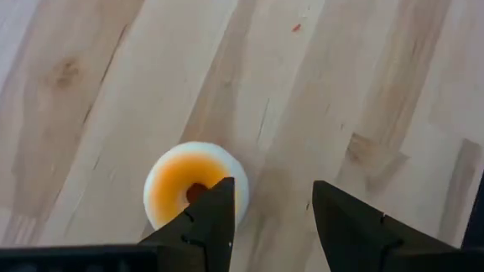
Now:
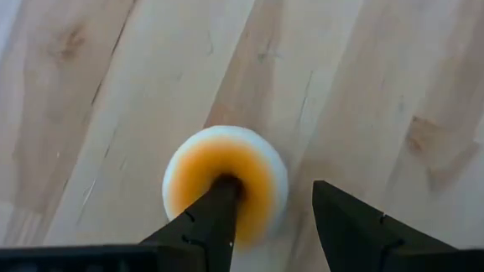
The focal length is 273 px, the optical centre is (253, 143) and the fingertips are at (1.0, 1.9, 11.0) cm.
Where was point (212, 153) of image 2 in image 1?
[187, 164]
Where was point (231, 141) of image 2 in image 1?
[203, 154]
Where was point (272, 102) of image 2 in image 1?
[236, 123]
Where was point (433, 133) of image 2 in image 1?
[368, 147]
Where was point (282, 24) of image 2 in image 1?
[244, 59]
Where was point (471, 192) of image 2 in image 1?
[400, 196]
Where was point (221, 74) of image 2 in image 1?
[193, 99]
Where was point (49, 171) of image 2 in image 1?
[44, 182]
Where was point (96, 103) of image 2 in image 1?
[86, 125]
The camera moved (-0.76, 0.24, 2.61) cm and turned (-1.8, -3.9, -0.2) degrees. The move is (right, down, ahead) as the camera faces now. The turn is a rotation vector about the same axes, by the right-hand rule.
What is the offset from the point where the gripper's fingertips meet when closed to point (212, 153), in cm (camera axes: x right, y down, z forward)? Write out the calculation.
Match in image 1: (187, 164)
Lens distortion: small
With the camera's turn undone = (187, 164) rotated by (1.8, 3.9, 0.2) degrees = (206, 155)
Shift in x = 206 - 212 = -6 px, too small to triangulate
Depth ≈ 10.5 cm
Right of the camera = (x - centre x) × depth / focal length = (212 - 253) × 10.5 / 273 = -1.6 cm
Down from the camera = (y - centre y) × depth / focal length = (153 - 143) × 10.5 / 273 = 0.4 cm
Offset = (right, down, depth) - fingertips = (-1.6, 0.4, 10.5) - (1.0, 1.9, 11.0) = (-2.6, -1.5, -0.5) cm
Would the fingertips close on that exact spot? maybe
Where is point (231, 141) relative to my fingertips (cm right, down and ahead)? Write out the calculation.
Match in image 1: (203, 154)
Lens distortion: small
With the camera's turn undone = (203, 154) rotated by (1.8, 3.9, 0.2) degrees = (222, 145)
Shift in x = 222 - 231 = -9 px, too small to triangulate
Depth ≈ 10.5 cm
Right of the camera = (x - centre x) × depth / focal length = (231 - 253) × 10.5 / 273 = -0.8 cm
Down from the camera = (y - centre y) × depth / focal length = (141 - 143) × 10.5 / 273 = -0.1 cm
Offset = (right, down, depth) - fingertips = (-0.8, -0.1, 10.5) - (1.0, 1.9, 11.0) = (-1.8, -2.0, -0.5) cm
Would the fingertips close on that exact spot? no
